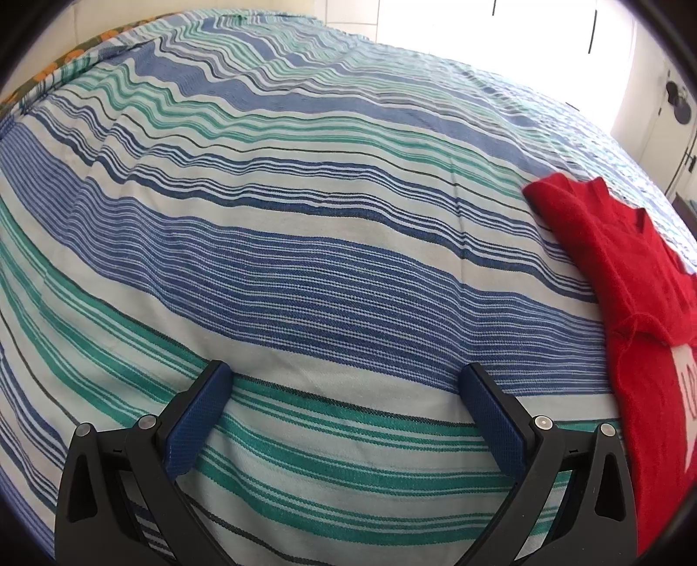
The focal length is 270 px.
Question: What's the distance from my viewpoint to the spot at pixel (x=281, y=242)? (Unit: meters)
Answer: The camera is 0.112 m from the spot at pixel (x=281, y=242).

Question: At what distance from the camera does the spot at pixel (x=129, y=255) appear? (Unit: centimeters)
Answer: It's roughly 10.3 cm from the lens.

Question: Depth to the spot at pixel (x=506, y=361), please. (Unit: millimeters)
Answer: Looks like 91 mm.

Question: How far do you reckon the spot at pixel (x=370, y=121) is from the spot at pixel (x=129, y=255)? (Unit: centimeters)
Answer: I'd say 20.2 cm.

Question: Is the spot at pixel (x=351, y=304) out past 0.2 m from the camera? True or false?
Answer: False

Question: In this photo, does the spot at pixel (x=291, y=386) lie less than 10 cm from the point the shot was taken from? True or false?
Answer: True

